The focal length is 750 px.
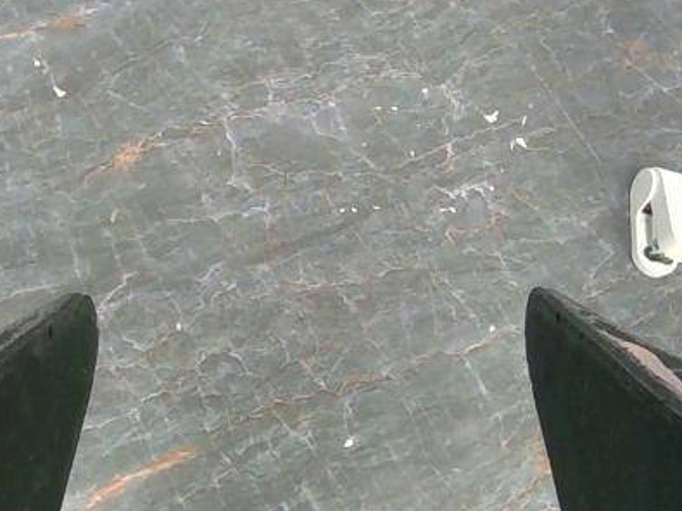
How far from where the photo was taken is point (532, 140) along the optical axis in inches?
18.97

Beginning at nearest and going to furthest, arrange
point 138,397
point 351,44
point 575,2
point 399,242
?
point 138,397 → point 399,242 → point 351,44 → point 575,2

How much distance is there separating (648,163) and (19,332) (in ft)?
1.510

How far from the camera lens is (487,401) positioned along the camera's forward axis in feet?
1.351

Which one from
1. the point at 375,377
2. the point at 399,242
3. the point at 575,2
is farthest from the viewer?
the point at 575,2

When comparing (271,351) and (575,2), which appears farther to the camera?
(575,2)

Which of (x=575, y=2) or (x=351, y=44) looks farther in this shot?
(x=575, y=2)

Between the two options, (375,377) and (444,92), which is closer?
(375,377)

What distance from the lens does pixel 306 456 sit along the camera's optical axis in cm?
38.1

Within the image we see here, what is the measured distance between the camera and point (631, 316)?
45.0 centimetres

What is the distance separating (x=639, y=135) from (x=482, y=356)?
0.200 metres

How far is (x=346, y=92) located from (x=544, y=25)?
162mm

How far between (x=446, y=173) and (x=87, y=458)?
25.8cm

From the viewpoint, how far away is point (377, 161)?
0.452 m

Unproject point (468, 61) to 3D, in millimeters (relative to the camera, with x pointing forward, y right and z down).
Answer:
(494, 85, -130)

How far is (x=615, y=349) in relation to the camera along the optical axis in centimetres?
11.1

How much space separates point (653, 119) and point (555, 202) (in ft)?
0.353

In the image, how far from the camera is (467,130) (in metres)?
0.474

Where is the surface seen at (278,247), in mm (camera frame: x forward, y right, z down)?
(418, -35, -5)

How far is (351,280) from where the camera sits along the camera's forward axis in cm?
42.1

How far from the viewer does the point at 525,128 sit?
484mm

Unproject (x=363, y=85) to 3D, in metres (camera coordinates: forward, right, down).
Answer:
(0.470, 0.014, -0.108)

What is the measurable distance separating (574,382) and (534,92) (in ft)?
1.331
